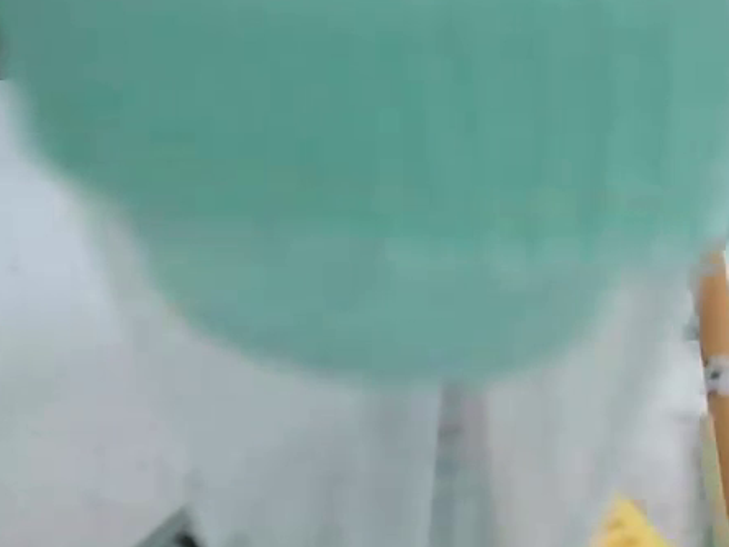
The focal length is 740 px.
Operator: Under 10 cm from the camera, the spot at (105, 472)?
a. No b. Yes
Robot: a
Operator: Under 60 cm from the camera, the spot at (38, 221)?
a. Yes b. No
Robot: a
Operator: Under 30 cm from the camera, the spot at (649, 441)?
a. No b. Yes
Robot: b
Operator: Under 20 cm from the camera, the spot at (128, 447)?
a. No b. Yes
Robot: a
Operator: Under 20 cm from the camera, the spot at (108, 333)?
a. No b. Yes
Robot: a
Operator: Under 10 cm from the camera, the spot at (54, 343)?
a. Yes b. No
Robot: b
